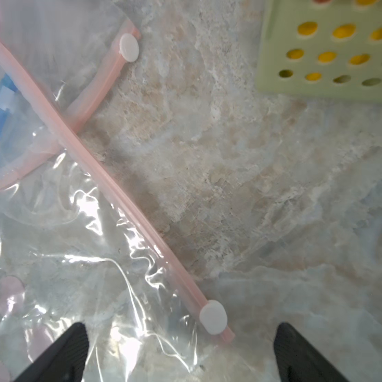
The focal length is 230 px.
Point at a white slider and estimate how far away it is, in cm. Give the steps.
Location: (213, 316)
Edges: (205, 328), (223, 306)
Size in the image = √((223 - 205)² + (328 - 306)²) = 28 px
True size ≈ 1.7 cm
Distance from the camera = focal length × true size / size in the image = 230 × 1.7 / 28 = 14.0 cm
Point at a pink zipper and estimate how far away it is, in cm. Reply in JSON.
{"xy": [117, 202], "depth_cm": 14.4}
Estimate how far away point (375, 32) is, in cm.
10.1
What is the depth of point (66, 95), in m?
0.167
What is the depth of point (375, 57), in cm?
10.9
